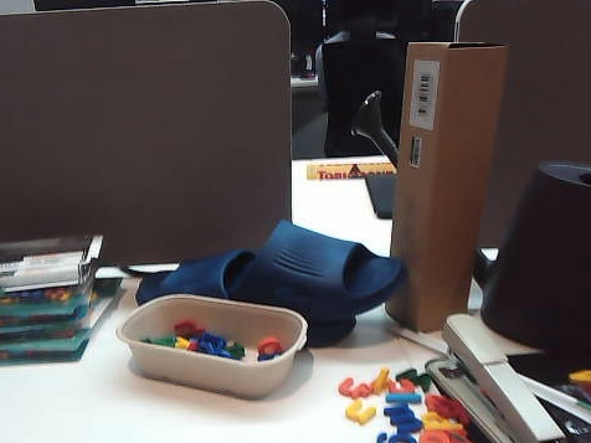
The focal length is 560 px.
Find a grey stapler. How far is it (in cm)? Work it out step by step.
Position in the image: (478, 375)
Endpoints: (473, 420), (523, 383)
Size in pixels = sqrt((523 - 473)^2 + (420 - 383)^2) = 62 px
Real size: about 5.2 cm
Distance from the camera = focal length * real size / size in pixels = 560 * 5.2 / 62 = 47.0 cm
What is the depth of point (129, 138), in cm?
70.9
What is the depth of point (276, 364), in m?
0.503
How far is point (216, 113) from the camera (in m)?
0.698
